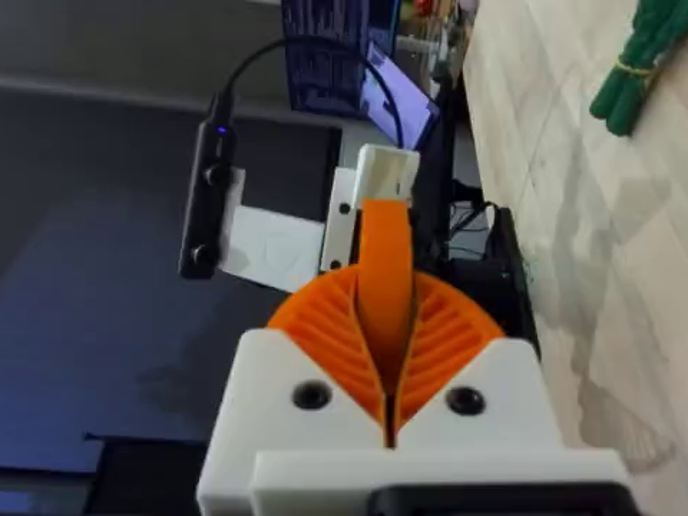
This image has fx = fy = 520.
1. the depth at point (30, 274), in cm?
240.1
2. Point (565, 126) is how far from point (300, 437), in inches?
16.7
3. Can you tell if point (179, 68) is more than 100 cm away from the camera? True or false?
True.
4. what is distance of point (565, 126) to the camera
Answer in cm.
44.3
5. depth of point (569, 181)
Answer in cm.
42.6
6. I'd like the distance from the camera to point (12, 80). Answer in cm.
283.6
